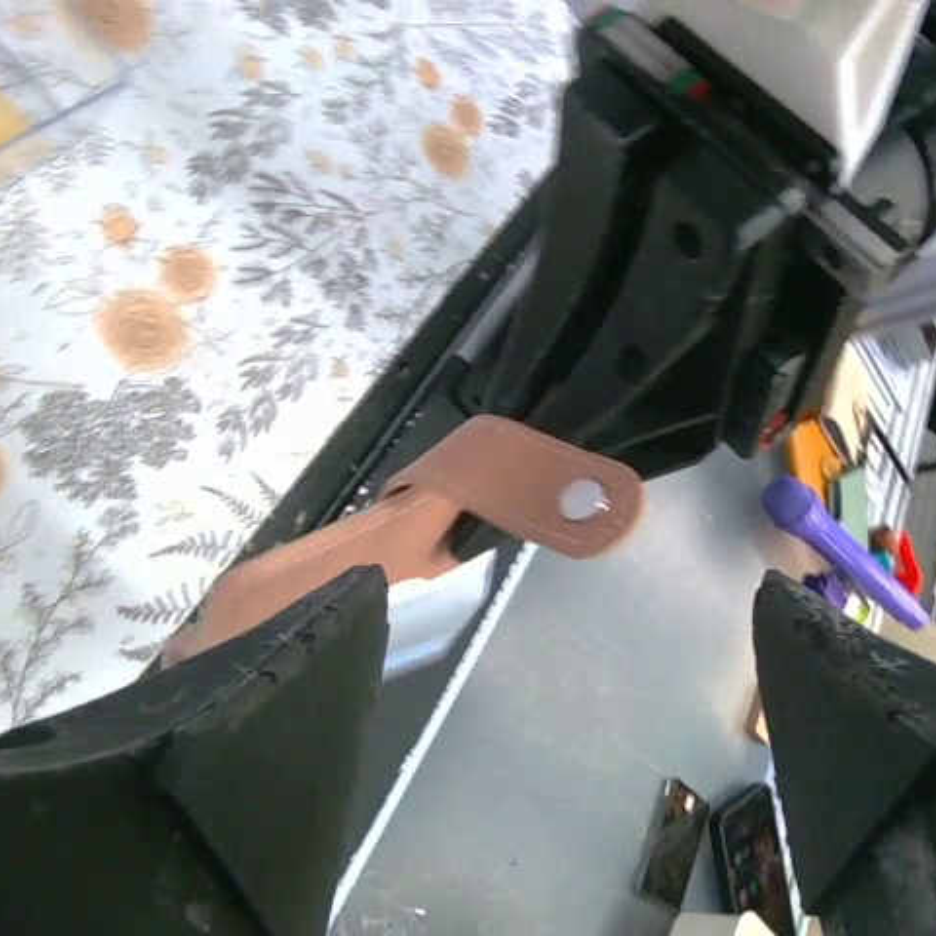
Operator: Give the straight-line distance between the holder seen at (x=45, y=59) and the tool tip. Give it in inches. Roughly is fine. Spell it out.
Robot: seventeen inches
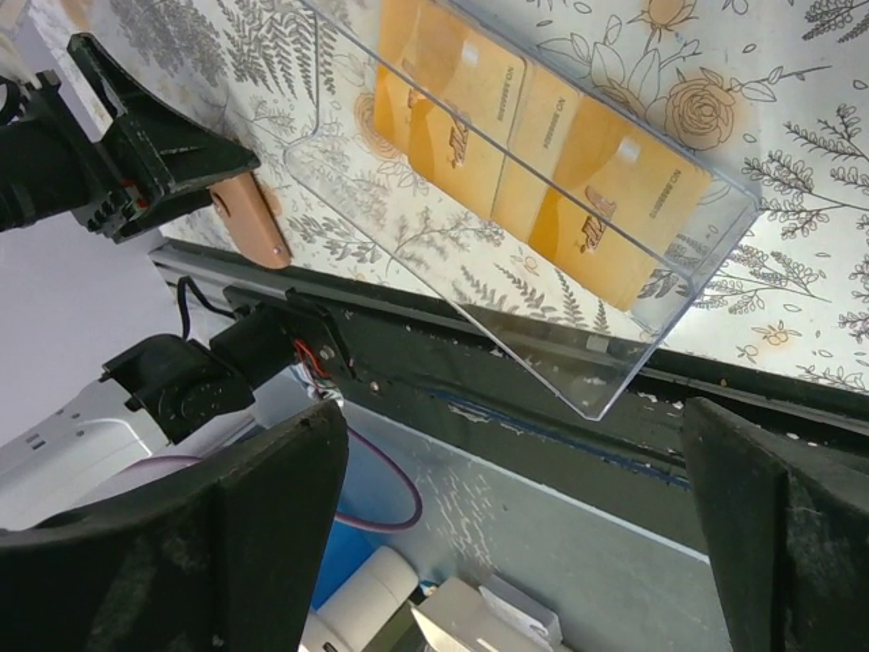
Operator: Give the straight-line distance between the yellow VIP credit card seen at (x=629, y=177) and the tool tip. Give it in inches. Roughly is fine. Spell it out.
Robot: five inches
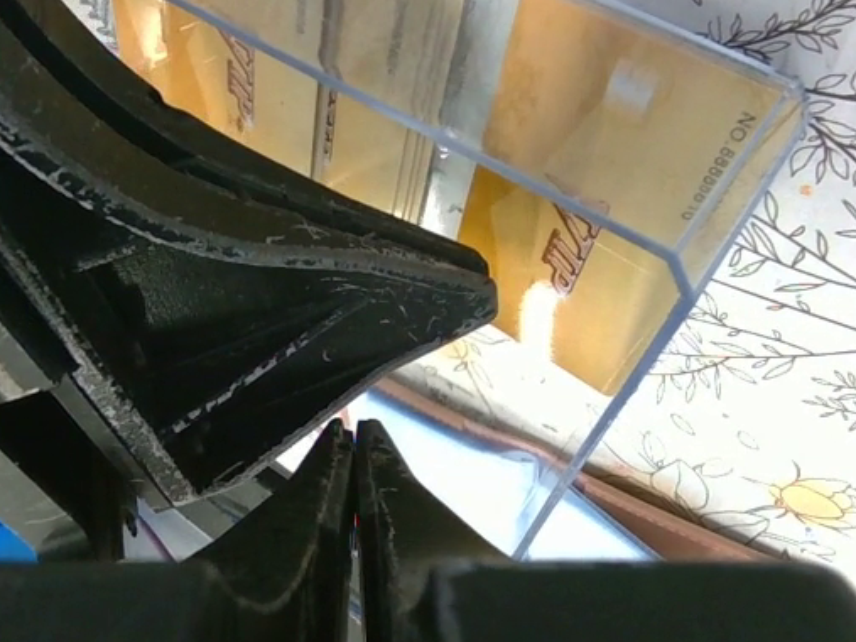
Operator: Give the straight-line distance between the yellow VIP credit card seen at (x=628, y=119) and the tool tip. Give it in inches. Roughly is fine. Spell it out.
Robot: three inches
